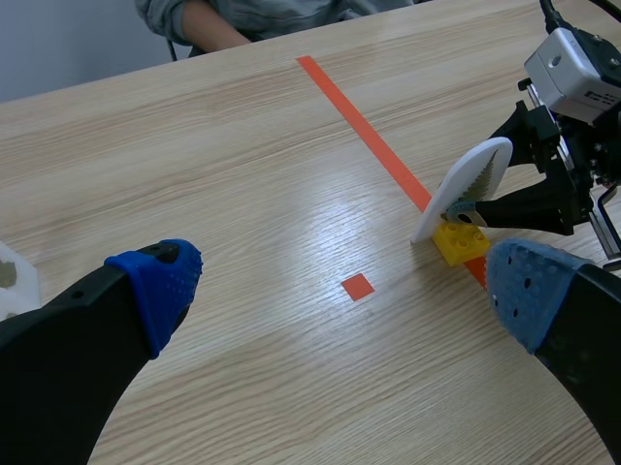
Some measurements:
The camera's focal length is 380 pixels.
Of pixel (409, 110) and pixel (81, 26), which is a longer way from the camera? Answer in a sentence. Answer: Pixel (81, 26) sits farther back.
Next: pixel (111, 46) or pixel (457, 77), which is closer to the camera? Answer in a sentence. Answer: Pixel (457, 77) is closer.
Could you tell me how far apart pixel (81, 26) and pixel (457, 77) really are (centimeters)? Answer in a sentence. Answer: It comes to 85.8 centimeters.
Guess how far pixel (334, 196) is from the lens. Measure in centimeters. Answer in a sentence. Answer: I'd estimate 35.9 centimeters.
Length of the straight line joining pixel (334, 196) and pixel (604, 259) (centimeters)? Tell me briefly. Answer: About 23.9 centimeters apart.
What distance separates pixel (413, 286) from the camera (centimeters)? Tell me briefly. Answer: Close to 30.6 centimeters.
